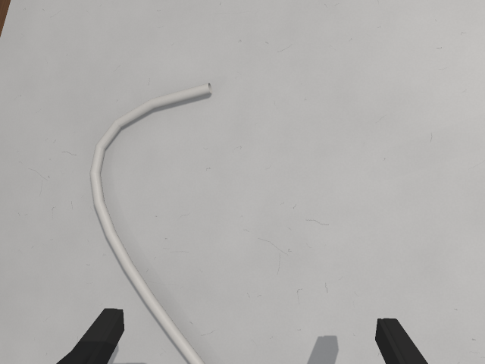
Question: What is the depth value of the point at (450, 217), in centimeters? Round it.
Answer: Maybe 18 centimeters.

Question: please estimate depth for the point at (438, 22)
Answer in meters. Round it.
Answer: Around 0.19 meters.

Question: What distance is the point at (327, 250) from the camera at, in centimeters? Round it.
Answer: Somewhere near 20 centimeters.

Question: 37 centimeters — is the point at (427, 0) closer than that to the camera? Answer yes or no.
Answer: yes

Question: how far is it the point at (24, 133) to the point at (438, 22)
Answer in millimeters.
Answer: Straight line: 250 millimeters.

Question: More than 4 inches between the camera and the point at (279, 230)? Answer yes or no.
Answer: yes

